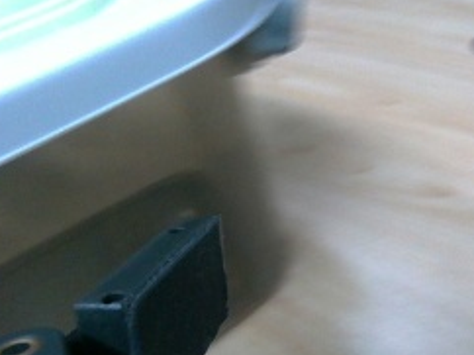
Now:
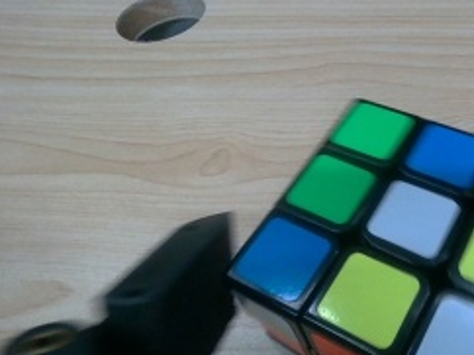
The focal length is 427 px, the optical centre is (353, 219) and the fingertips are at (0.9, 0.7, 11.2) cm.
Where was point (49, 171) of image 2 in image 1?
[434, 124]
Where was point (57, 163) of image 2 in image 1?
[439, 121]
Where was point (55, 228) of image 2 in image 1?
[441, 157]
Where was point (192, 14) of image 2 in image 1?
out of view
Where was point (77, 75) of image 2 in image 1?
[449, 70]
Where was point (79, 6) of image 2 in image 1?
[449, 26]
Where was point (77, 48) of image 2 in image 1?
[448, 53]
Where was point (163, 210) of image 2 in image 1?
out of view
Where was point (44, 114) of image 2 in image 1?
[428, 89]
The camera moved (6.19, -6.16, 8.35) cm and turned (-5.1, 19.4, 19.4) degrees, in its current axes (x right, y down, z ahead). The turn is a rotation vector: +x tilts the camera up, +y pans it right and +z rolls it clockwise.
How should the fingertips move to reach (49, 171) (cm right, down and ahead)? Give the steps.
Same point in image 1: (434, 124)
Lens distortion: small
Corrected for the turn = (434, 124) rotated by (5.1, -19.4, -19.4) degrees = (247, 85)
Disparity in x = 247 - 49 = 198 px
Pixels from centre = 247 - 353 = -106 px
Depth = (focal length * move right - pixels from centre * move ahead) / disparity = (427 * 6.19 - (-106) * 8.35) / 198 = (2643.13 - (-885.1)) / 198 = 3528.23 / 198 = 17.8 cm
Right of the camera = (x - centre x) * depth / focal length = (49 - 353) * 17.8 / 427 = -12.7 cm
Down from the camera = (y - centre y) * depth / focal length = (171 - 219) * 17.8 / 427 = -2.0 cm
From the fingertips = (right, down, depth) - fingertips = (-12.7, -2.0, 17.8) - (0.9, 0.7, 11.2) = (-13.6, -2.7, 6.6) cm
Between the fingers? no
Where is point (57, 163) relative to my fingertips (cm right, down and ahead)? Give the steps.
Same point in image 1: (439, 121)
Lens distortion: small
Corrected for the turn = (439, 121) rotated by (5.1, -19.4, -19.4) degrees = (251, 81)
Disparity in x = 251 - 57 = 194 px
Pixels from centre = 251 - 353 = -102 px
Depth = (focal length * move right - pixels from centre * move ahead) / disparity = (427 * 6.19 - (-102) * 8.35) / 194 = (2643.13 - (-851.7)) / 194 = 3494.83 / 194 = 18.0 cm
Right of the camera = (x - centre x) * depth / focal length = (57 - 353) * 18.0 / 427 = -12.5 cm
Down from the camera = (y - centre y) * depth / focal length = (163 - 219) * 18.0 / 427 = -2.4 cm
From the fingertips = (right, down, depth) - fingertips = (-12.5, -2.4, 18.0) - (0.9, 0.7, 11.2) = (-13.4, -3.1, 6.8) cm
Between the fingers? no
